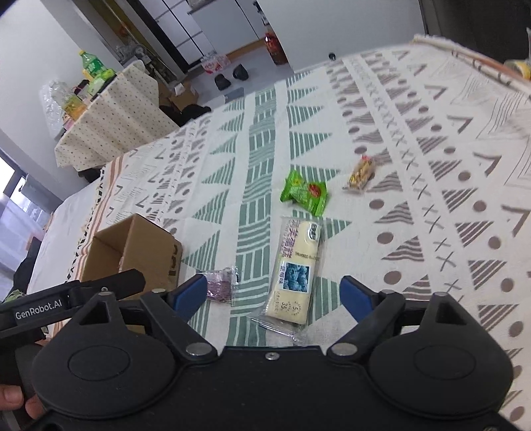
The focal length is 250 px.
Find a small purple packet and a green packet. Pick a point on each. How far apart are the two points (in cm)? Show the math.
Small purple packet: pixel (218, 288), depth ≈ 28.5 cm
Green packet: pixel (304, 192), depth ≈ 29.9 cm
Gap across the image ≈ 15.5 cm
Depth gap = 29.9 - 28.5 = 1.4 cm
Total distance = √(gap across the image² + depth gap²) = √(15.5² + 1.4²) = 15.6 cm
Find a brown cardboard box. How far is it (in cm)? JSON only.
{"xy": [149, 245], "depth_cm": 30.1}
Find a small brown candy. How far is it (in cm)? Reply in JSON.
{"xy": [359, 174], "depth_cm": 29.0}
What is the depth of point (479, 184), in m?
0.212
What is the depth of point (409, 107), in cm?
32.0
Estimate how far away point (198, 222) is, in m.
0.392
